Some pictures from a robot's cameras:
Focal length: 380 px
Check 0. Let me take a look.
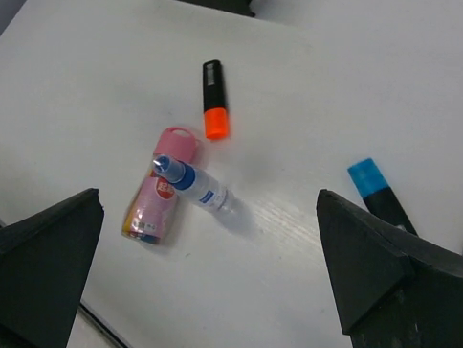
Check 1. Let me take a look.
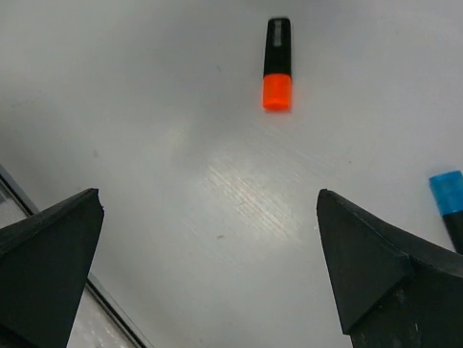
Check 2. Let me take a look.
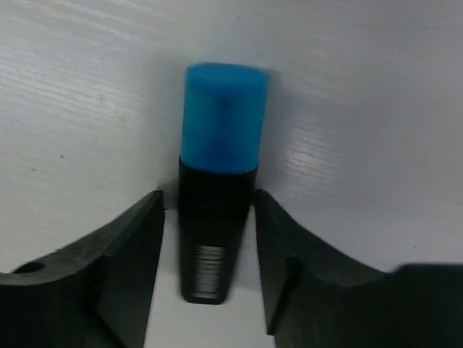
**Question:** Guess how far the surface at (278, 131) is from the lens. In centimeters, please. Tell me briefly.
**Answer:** 13.4 centimeters from the camera.

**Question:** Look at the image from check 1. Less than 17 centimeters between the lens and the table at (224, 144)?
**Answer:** no

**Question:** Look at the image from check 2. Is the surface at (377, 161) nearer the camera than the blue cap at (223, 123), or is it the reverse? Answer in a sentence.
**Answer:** The blue cap at (223, 123) is closer to the camera.

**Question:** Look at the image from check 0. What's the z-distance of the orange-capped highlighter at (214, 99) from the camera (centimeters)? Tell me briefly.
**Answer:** 43.5 centimeters.

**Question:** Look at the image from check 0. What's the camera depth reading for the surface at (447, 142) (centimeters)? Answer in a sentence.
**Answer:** That's 35.0 centimeters.

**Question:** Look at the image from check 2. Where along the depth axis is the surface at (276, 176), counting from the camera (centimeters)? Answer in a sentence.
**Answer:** The depth is 14.4 centimeters.

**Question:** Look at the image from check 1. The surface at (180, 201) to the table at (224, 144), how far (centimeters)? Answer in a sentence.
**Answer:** That's roughly 7.0 centimeters.

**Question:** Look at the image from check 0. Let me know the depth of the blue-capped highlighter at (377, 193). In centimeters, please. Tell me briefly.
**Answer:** Roughly 34.3 centimeters from the viewpoint.

